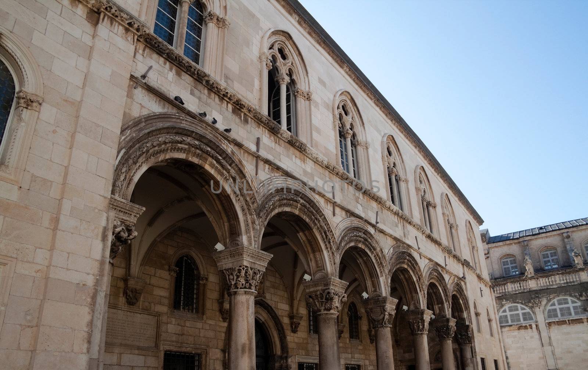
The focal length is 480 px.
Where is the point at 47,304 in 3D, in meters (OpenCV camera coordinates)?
(-2.72, 1.32, 5.27)

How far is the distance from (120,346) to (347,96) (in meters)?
9.52

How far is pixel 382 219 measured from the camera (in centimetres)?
1416

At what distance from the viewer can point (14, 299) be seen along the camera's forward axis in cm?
508

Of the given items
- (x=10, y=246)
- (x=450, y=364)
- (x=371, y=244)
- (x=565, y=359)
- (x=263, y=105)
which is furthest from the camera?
(x=565, y=359)

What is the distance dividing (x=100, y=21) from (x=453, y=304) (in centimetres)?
1670

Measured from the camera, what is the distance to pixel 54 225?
5629mm

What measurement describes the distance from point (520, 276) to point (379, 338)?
28.4 metres

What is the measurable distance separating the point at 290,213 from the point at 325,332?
8.90 ft

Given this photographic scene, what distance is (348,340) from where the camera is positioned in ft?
56.9

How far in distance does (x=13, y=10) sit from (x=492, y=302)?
24753 millimetres

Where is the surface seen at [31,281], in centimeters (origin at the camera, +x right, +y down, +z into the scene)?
(-289, 106, 526)

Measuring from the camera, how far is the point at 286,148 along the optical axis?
10750mm

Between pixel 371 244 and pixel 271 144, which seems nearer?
pixel 271 144

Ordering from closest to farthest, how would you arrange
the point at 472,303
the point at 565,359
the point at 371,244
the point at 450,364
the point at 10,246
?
the point at 10,246
the point at 371,244
the point at 450,364
the point at 472,303
the point at 565,359

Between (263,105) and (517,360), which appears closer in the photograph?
(263,105)

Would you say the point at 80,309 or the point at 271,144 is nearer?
the point at 80,309

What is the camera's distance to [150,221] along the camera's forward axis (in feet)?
35.2

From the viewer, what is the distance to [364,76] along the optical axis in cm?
1576

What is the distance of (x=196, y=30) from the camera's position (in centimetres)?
989

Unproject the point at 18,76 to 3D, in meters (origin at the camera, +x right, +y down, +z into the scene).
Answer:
(-3.41, -1.35, 5.91)

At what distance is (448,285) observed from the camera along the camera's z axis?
1775cm

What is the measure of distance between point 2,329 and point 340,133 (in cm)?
1091
